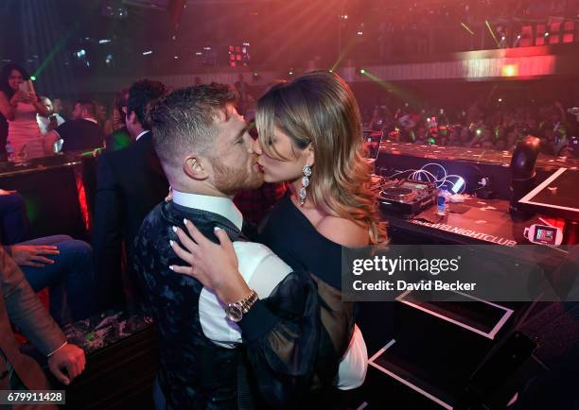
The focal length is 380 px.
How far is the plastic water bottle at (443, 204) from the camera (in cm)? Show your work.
Edge pixels: (443, 188), (441, 216)
True size ≈ 18.9 cm
Apparent size = √((443 − 441)² + (216 − 188)²) = 28 px
Distance from the camera = focal length × true size / apparent size = 380 × 18.9 / 28 = 256.5 cm
